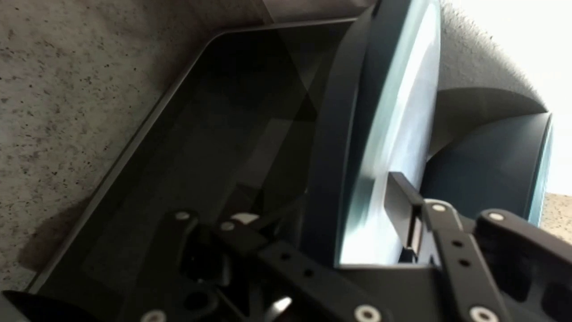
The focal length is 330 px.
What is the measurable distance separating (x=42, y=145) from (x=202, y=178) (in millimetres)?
147

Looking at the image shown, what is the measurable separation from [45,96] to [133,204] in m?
0.125

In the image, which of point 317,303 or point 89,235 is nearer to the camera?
point 317,303

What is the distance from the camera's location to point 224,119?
1.180ft

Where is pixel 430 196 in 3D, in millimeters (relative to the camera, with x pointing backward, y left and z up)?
(-320, -139, -34)

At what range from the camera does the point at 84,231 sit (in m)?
0.303

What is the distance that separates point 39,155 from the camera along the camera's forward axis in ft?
0.993

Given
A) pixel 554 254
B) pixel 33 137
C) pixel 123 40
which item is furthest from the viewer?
pixel 123 40

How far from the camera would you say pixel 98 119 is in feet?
1.118

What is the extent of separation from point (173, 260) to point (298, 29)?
0.337 m

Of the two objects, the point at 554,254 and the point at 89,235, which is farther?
the point at 89,235

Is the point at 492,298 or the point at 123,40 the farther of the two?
the point at 123,40

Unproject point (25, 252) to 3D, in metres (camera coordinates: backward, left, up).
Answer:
(-0.304, 0.243, -0.084)

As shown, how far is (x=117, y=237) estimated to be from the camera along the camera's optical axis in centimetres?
30.2

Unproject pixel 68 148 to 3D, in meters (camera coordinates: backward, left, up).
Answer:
(-0.321, 0.215, 0.013)

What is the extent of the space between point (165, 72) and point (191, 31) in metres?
0.067

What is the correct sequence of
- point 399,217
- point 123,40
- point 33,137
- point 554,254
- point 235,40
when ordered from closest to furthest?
point 554,254 → point 399,217 → point 33,137 → point 123,40 → point 235,40

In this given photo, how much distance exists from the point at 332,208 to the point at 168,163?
0.858 feet

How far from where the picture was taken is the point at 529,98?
34.2 centimetres

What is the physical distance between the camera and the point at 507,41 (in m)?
0.303

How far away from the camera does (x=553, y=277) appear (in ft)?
0.316

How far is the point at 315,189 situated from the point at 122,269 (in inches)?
9.68

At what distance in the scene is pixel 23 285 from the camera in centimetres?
30.5
